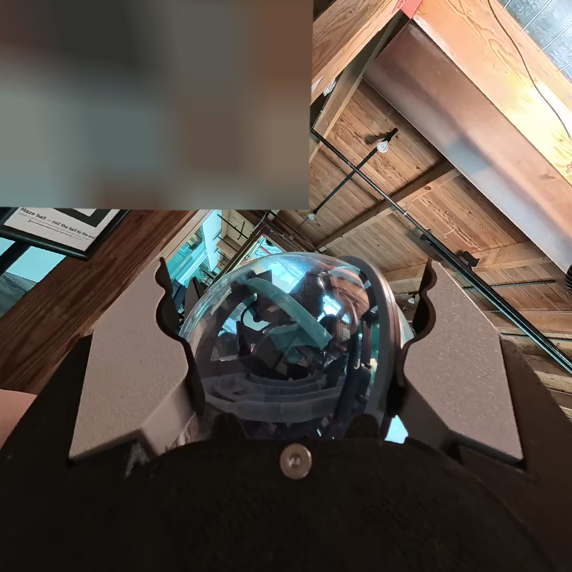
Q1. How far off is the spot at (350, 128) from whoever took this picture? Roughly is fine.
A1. 116 in

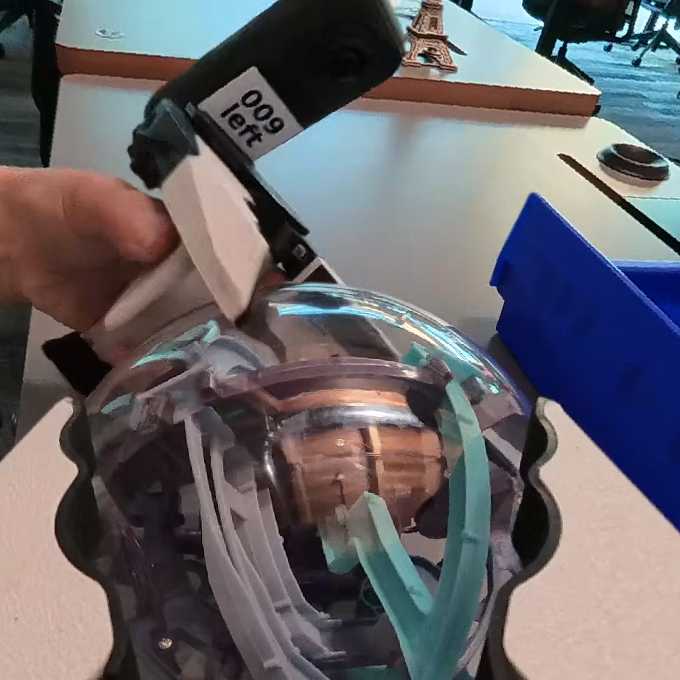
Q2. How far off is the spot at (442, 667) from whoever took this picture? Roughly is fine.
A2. 4 in

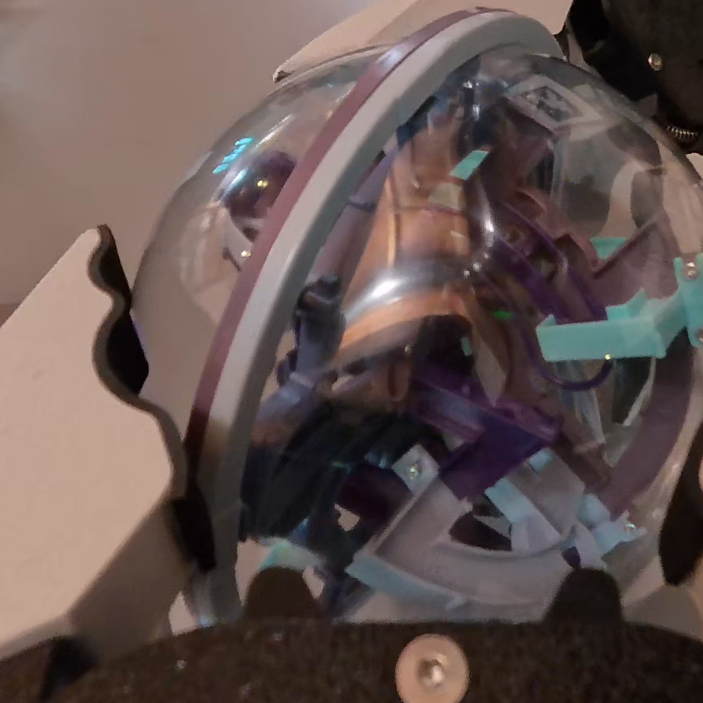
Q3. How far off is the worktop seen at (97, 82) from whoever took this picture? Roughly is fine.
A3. 17 in

